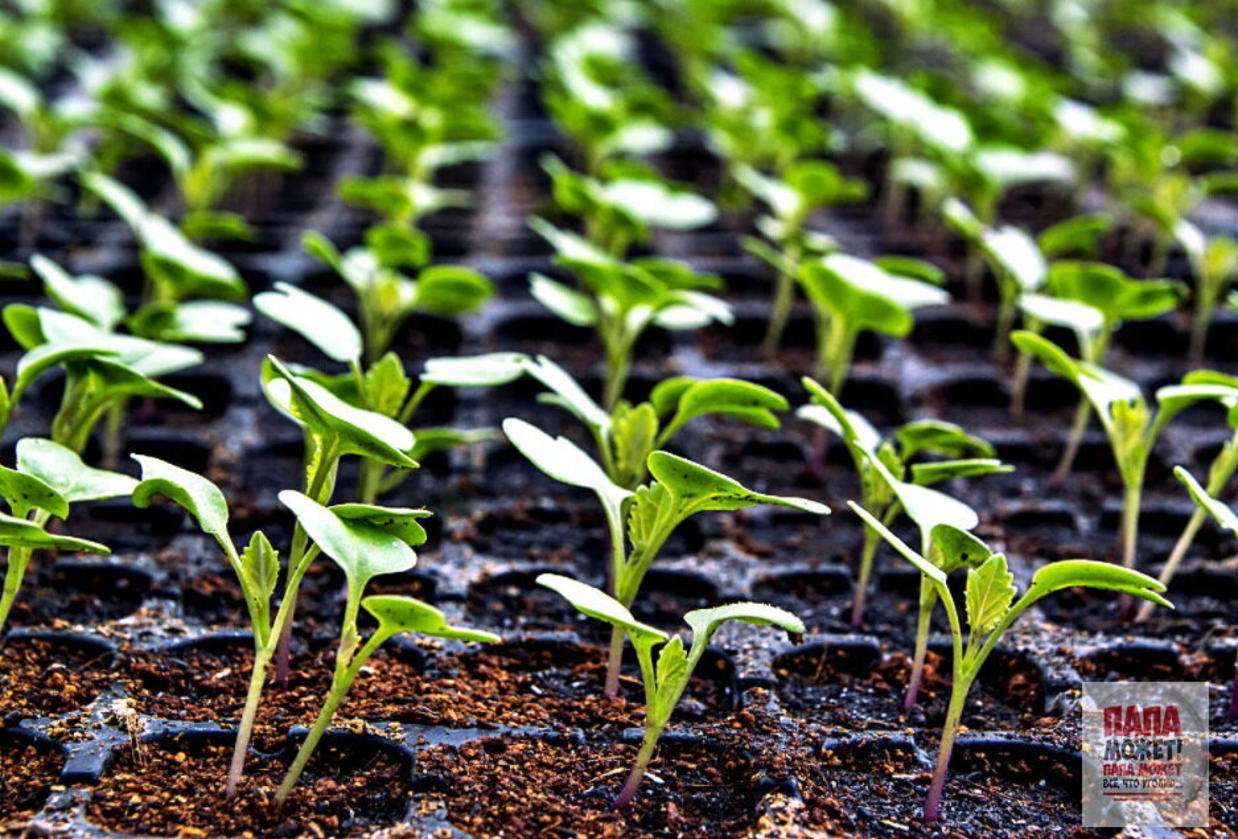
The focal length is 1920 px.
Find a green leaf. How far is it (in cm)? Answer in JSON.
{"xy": [714, 488], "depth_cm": 24.2}
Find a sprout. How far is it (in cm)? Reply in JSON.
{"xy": [638, 508], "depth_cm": 25.5}
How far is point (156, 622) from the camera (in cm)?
27.7
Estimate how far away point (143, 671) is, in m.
0.264
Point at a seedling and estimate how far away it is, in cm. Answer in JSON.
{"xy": [260, 556], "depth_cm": 23.7}
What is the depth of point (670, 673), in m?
0.236
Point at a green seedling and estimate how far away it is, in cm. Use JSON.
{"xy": [992, 611], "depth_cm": 24.0}
